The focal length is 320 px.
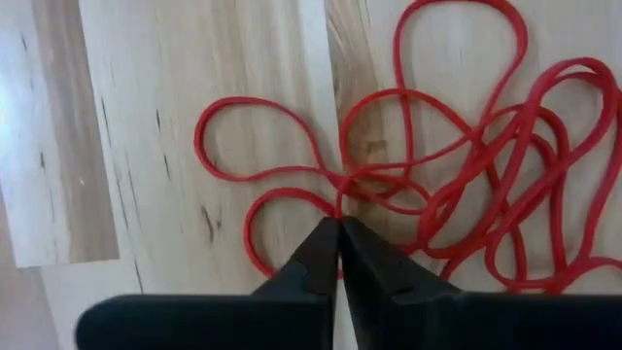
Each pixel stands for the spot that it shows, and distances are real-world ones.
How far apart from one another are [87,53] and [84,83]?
10mm

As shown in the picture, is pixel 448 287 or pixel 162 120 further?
pixel 162 120

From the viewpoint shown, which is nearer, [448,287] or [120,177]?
[448,287]

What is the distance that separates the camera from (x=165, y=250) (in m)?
0.12

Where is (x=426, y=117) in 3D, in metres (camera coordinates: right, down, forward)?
(0.037, -0.020, 0.104)

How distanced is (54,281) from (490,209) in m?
0.16

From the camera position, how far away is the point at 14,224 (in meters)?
0.12

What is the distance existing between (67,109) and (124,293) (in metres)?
0.07

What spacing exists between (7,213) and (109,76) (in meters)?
0.07

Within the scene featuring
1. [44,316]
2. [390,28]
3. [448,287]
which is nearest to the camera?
[448,287]

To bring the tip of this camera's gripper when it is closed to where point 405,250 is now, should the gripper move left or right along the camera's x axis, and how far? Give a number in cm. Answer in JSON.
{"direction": "right", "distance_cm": 2.1}

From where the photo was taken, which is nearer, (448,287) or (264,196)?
(448,287)

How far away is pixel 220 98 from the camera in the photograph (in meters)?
0.11

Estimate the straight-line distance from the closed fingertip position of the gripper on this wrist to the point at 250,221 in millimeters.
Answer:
33

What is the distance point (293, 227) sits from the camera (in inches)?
4.39

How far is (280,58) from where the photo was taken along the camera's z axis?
107mm

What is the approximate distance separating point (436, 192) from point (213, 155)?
78mm

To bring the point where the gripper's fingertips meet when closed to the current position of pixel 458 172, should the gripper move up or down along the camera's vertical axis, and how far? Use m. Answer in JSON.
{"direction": "up", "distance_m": 0.021}

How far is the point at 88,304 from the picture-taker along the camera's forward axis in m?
0.12

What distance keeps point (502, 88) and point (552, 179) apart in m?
0.03

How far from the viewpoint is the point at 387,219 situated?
10.8 centimetres

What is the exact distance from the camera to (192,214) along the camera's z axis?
4.50 inches

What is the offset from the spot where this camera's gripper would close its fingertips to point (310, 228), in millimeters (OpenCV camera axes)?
(-11, -1, 1)

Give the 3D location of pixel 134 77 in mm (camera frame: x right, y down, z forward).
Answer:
(-64, -36, 112)

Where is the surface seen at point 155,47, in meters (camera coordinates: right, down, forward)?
(-0.056, -0.046, 0.110)

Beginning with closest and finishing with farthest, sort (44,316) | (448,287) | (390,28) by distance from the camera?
(448,287) → (390,28) → (44,316)

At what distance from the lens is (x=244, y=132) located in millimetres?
110
